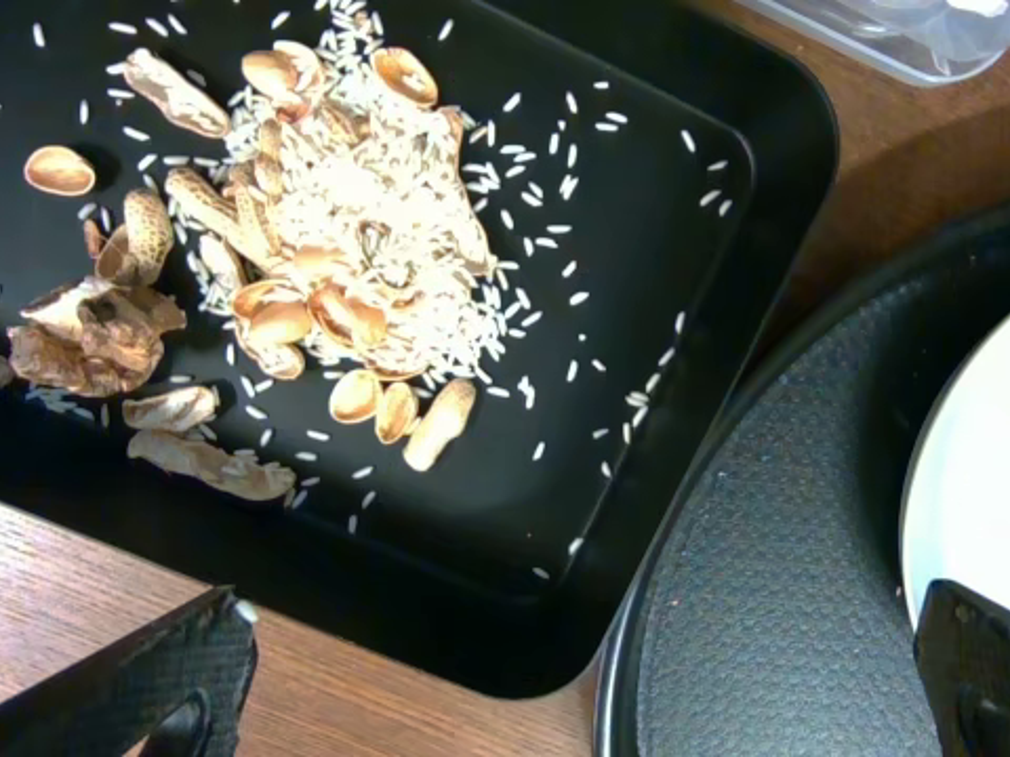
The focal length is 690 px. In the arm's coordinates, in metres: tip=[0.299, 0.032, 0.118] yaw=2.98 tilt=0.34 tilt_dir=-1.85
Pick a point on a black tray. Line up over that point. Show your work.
Black tray: pixel (423, 587)
Going straight down, the gripper lands at: (572, 438)
Gap right in the image ≈ -0.047 m
Gap up in the image ≈ -0.048 m
Image right, in the arm's axes = (cos(yaw), sin(yaw)) = (cos(2.98), sin(2.98)) = (-0.987, 0.161)
Image up, in the arm's axes = (-sin(yaw), cos(yaw)) = (-0.161, -0.987)
Move = gap right × image right + gap up × image up = -0.047 × (-0.987, 0.161) + (-0.048) × (-0.161, -0.987) = (0.054, 0.040) m
Target = tip + move = (0.299, 0.032) + (0.054, 0.040) = (0.353, 0.072) m
Length of the move = √(0.054² + 0.040²) = 0.067 m
Lined up before the move (within 0.02 m)? 0.067 ≥ 0.02, so no
